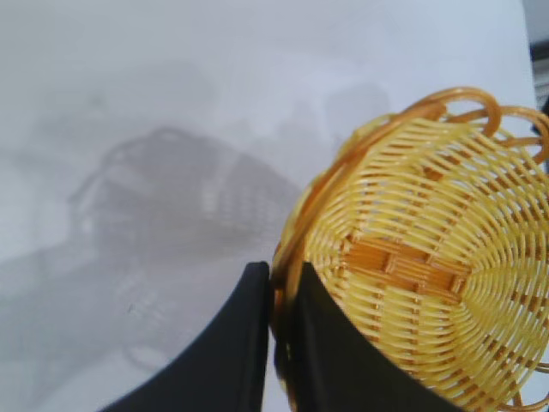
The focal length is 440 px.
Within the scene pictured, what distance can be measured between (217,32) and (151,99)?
0.071 meters

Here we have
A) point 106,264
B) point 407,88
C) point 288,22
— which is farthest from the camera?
point 407,88

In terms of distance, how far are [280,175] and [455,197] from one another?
0.129 meters

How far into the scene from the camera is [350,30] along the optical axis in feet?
1.135

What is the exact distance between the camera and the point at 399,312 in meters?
0.181

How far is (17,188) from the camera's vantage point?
190mm

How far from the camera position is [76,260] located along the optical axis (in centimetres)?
20.1

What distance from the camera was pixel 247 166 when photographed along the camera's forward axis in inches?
10.85

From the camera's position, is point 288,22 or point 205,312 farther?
point 288,22

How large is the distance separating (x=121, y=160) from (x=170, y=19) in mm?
91

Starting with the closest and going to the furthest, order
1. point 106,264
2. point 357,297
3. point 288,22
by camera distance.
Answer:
point 357,297 < point 106,264 < point 288,22

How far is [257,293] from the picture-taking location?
100mm

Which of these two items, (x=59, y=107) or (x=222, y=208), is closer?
(x=59, y=107)

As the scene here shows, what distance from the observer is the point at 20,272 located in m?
0.186

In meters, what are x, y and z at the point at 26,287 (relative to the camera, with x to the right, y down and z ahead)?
(-0.106, 0.039, 0.186)

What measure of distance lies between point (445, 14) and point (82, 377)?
39.7 cm

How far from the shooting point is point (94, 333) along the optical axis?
0.203 meters

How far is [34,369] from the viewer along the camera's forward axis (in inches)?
7.26

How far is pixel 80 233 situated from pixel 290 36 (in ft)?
0.650

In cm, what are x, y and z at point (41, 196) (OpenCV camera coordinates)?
(-10.4, 0.1, 19.5)

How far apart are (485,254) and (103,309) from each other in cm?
17.3

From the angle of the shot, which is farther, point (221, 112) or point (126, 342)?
point (221, 112)

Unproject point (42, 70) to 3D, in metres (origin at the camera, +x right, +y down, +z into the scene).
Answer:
(-0.108, -0.056, 0.204)
